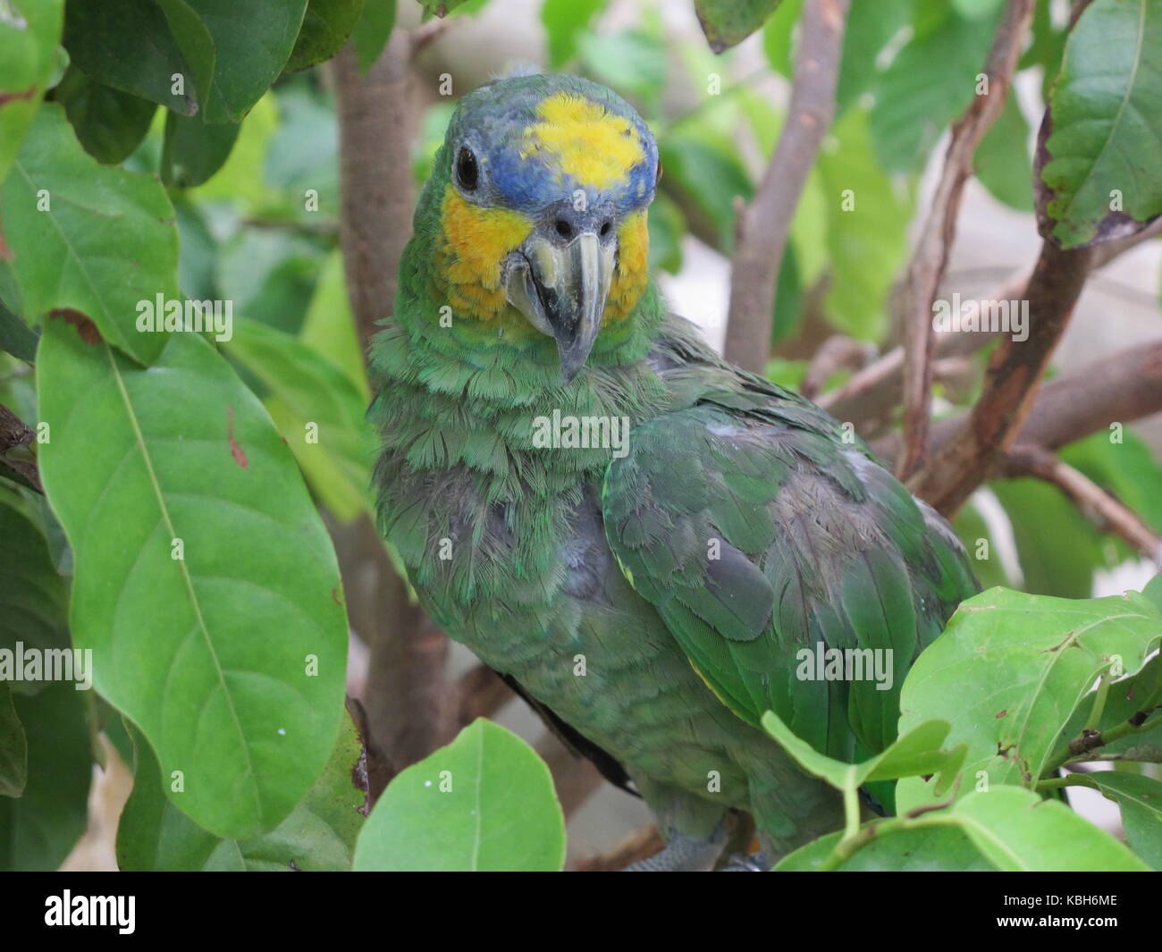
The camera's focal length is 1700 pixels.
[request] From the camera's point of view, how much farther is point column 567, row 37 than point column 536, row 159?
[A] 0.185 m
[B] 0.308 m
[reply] B
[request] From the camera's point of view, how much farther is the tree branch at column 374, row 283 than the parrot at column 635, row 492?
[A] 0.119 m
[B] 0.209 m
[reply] A
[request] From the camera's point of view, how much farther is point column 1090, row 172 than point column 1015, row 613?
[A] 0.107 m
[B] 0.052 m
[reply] B
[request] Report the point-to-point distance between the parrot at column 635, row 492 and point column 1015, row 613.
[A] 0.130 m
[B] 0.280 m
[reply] A
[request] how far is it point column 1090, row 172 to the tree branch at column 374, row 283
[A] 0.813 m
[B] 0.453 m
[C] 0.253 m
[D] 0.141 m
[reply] C
